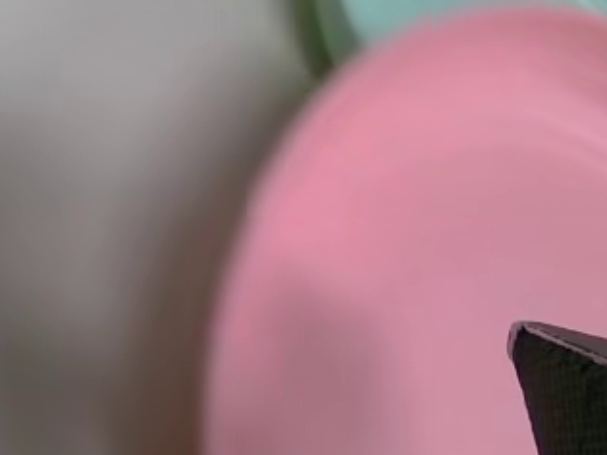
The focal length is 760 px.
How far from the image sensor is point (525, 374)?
0.11 m

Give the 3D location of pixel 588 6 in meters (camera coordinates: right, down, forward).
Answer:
(0.107, -0.083, 0.322)

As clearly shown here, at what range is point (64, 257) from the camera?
15.5 cm

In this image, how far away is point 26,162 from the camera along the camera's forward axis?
0.16 m

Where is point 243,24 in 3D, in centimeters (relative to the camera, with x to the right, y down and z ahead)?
(-1.8, -5.9, 22.9)

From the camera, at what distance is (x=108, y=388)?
0.469ft

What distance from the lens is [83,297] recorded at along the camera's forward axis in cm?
15.1

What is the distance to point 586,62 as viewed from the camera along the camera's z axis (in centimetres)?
23.1

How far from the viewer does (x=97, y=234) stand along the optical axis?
0.16 m

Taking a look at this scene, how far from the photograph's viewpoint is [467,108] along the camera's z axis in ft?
0.69

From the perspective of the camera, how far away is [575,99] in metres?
0.23
